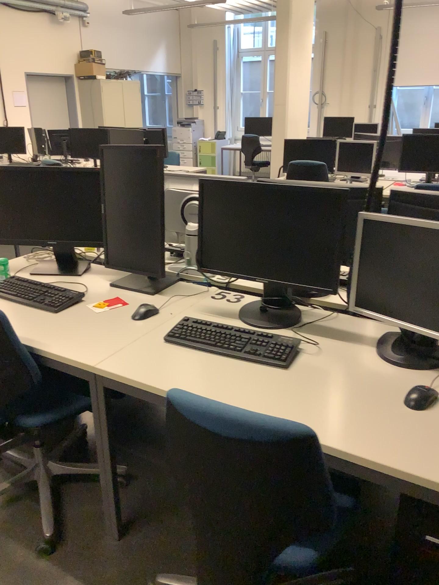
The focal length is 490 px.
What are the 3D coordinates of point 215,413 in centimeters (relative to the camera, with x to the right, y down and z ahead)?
(-1, 26, 100)

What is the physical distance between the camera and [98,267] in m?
2.43

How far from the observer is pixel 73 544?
5.81ft

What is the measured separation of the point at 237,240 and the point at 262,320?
32 centimetres

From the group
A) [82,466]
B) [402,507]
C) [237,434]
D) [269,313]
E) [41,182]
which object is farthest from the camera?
[41,182]

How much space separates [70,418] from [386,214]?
143 cm

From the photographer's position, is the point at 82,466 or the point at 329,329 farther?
the point at 82,466

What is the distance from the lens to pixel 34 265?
2473 millimetres

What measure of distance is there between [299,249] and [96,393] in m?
0.93

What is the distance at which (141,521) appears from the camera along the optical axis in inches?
73.1

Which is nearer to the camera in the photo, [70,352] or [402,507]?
[402,507]

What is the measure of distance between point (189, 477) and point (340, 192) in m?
1.02

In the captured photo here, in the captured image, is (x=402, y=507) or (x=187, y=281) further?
(x=187, y=281)

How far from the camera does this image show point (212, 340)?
5.49 ft

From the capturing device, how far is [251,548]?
1084 millimetres

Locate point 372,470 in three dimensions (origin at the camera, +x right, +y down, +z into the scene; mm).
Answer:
(359, 431, 1135)

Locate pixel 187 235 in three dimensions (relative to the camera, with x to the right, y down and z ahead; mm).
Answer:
(-159, -260, 2492)

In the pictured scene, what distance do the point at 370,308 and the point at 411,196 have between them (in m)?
0.53

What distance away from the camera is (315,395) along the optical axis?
4.55 ft

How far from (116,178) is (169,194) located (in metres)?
0.35

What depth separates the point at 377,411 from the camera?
1308 mm

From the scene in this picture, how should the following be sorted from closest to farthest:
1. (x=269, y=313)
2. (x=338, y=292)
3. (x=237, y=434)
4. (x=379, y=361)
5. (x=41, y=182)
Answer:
1. (x=237, y=434)
2. (x=379, y=361)
3. (x=338, y=292)
4. (x=269, y=313)
5. (x=41, y=182)

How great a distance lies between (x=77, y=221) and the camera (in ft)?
7.66
